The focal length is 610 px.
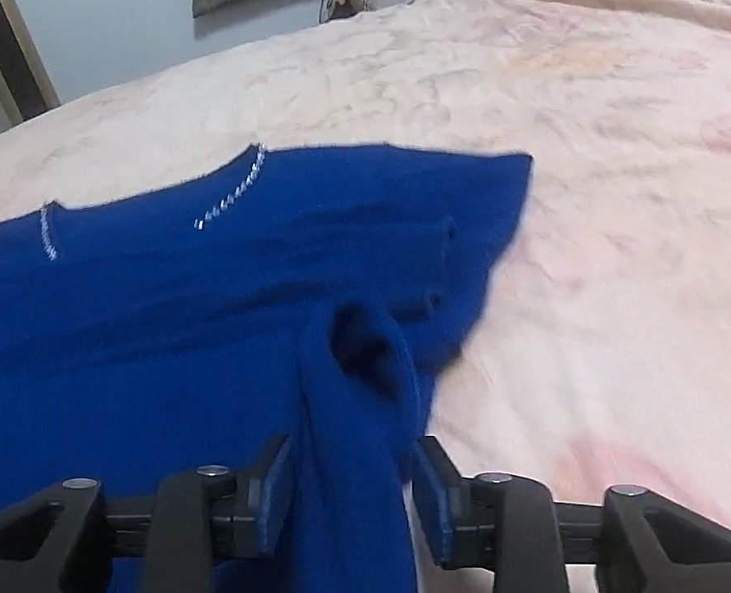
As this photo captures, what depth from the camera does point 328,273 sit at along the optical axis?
0.26 metres

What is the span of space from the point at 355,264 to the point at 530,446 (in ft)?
0.38

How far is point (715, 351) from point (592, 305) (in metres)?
0.05

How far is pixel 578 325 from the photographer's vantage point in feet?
0.72

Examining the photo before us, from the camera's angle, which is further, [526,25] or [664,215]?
[526,25]

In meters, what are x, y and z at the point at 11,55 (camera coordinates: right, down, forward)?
(-0.826, -0.569, 1.181)

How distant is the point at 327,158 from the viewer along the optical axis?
379 mm

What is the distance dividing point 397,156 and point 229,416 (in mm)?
224

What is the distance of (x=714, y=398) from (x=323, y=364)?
0.13m

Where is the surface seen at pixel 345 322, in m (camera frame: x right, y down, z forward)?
(-0.007, 0.008, 0.201)

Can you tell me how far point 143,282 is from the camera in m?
0.31

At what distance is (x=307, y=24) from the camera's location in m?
1.48

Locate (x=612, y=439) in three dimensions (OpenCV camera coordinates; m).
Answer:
(0.077, 0.044, 0.176)

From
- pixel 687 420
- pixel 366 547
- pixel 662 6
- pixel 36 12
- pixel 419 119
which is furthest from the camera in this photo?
pixel 36 12

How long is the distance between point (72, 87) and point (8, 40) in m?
0.34

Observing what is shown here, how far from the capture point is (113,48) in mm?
1456

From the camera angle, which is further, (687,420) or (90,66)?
(90,66)

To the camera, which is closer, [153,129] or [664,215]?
[664,215]

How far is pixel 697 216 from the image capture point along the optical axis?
0.24 meters

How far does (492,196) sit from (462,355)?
10.1cm

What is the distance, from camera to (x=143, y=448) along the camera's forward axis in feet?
0.55

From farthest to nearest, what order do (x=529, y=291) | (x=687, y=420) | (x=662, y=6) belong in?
(x=662, y=6) > (x=529, y=291) > (x=687, y=420)

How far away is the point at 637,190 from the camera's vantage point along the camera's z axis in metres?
0.27
